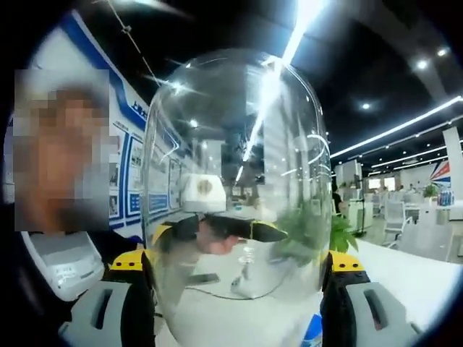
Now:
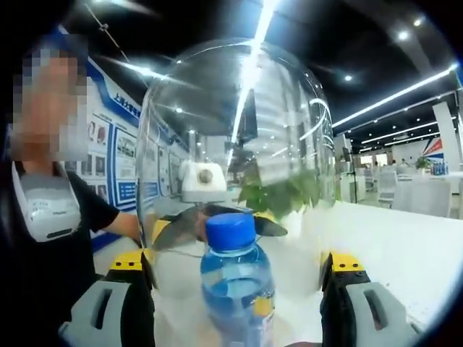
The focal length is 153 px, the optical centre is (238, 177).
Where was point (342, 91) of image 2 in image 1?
[358, 117]
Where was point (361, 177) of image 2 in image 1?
[369, 203]
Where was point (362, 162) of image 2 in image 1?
[370, 186]
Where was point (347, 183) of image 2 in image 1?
[356, 210]
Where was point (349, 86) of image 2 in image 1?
[365, 113]
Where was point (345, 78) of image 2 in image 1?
[362, 106]
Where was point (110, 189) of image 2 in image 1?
[121, 200]
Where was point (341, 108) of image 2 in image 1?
[356, 134]
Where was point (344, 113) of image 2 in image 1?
[358, 138]
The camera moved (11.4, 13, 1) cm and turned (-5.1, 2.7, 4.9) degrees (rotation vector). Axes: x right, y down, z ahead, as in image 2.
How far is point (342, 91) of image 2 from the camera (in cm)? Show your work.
In image 1: (358, 117)
Lens distortion: too large to triangulate
Estimated depth ≈ 236.4 cm
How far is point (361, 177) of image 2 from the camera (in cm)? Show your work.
In image 1: (369, 203)
Lens distortion: too large to triangulate
Estimated depth ≈ 307.3 cm
